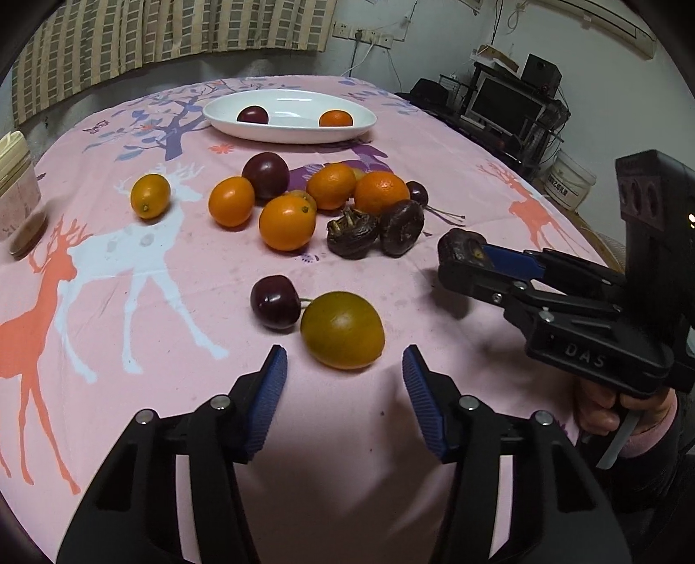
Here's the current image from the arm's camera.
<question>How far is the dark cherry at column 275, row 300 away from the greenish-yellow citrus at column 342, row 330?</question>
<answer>approximately 3.7 centimetres</answer>
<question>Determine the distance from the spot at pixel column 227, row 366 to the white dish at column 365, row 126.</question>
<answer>approximately 30.4 centimetres</answer>
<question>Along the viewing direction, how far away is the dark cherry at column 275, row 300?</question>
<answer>approximately 12.7 centimetres</answer>
